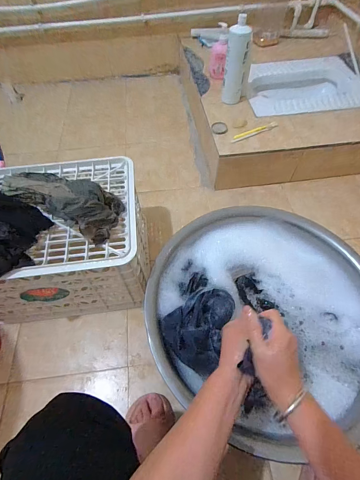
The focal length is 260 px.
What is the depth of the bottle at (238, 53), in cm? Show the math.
Edge pixels: (242, 12), (233, 104)
Real size ≈ 33.2 cm
Size in the image = √((242 - 233)² + (104 - 12)²) = 92 px
Depth = focal length · real size / size in the image = 260 · 33.2 / 92 = 93.8 cm
